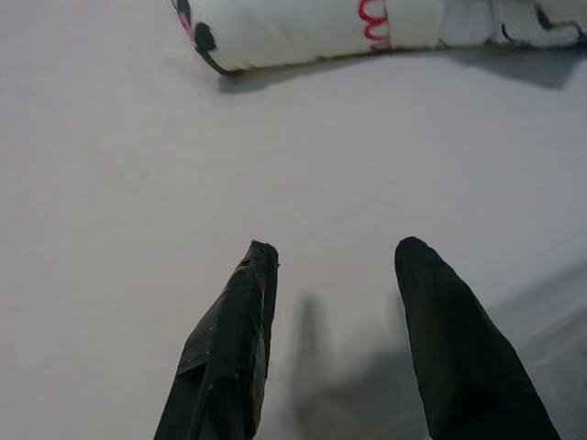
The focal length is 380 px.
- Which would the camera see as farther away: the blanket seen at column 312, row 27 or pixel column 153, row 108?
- That's pixel column 153, row 108.
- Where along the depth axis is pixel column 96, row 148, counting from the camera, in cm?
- Estimated at 30.5 cm.
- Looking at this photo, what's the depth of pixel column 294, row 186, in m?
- Maybe 0.223 m.
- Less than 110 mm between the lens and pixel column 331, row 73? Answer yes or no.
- no
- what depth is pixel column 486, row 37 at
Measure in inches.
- It's about 8.8 in away.
